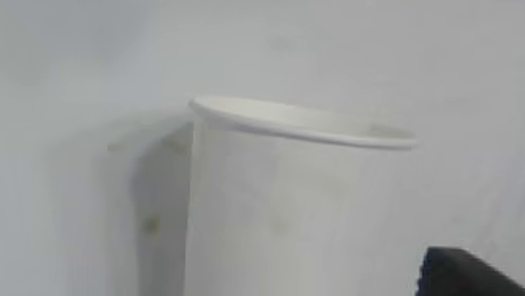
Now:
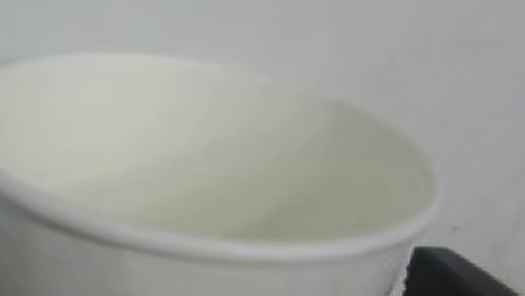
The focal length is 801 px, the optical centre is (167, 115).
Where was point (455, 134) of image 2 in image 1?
[454, 147]
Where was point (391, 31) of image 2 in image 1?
[412, 88]
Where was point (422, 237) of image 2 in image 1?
[440, 209]
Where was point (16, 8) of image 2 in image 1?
[211, 74]
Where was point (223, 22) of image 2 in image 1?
[319, 82]
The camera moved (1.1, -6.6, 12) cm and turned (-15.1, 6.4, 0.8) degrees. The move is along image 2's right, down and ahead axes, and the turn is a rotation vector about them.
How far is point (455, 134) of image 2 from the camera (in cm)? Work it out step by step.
Match in image 1: (454, 147)
Lens distortion: small
With the camera's turn undone = (454, 147) rotated by (15.1, -6.4, -0.8) degrees = (361, -68)
Disparity in y = -68 - 134 = -202 px
Pixels from centre = -68 - 115 = -183 px
Depth = (focal length * move down - pixels from centre * move ahead) / disparity = (801 * (-6.6) - (-183) * 12) / (-202) = (-5286.6 - (-2196)) / (-202) = -3090.6 / (-202) = 15.3 cm
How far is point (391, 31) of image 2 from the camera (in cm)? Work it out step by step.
Match in image 1: (412, 88)
Lens distortion: small
With the camera's turn undone = (412, 88) rotated by (15.1, -6.4, -0.8) degrees = (323, -130)
Disparity in y = -130 - 31 = -161 px
Pixels from centre = -130 - 115 = -245 px
Depth = (focal length * move down - pixels from centre * move ahead) / disparity = (801 * (-6.6) - (-245) * 12) / (-161) = (-5286.6 - (-2940)) / (-161) = -2346.6 / (-161) = 14.6 cm
